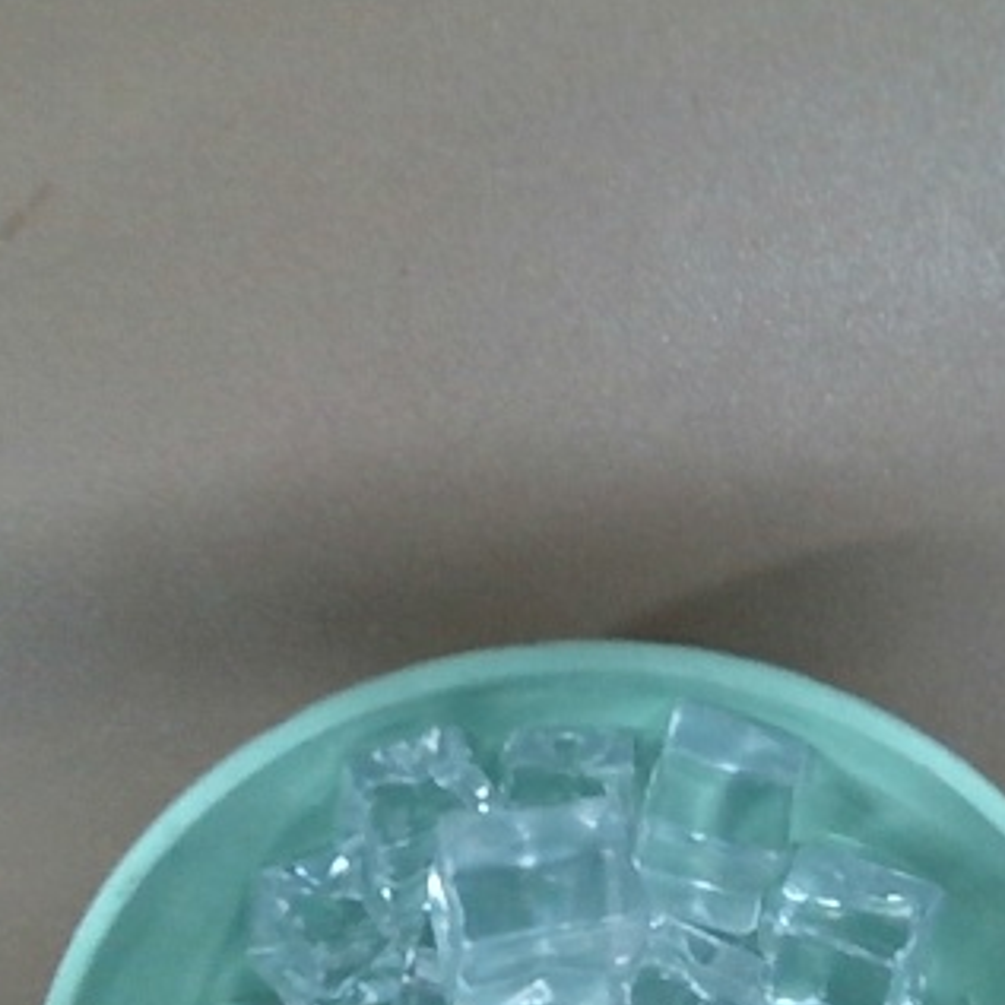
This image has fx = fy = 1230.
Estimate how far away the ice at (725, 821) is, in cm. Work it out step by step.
Physical size ≈ 2.0 cm
Endpoints: (647, 796), (789, 843)
Apparent size = √((789 − 647)² + (843 − 796)²) = 150 px
Depth = focal length × physical size ÷ apparent size = 1230 × 2.0 ÷ 150 = 16.4 cm
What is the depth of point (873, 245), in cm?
17.3
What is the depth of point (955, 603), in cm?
18.3
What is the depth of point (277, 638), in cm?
18.5
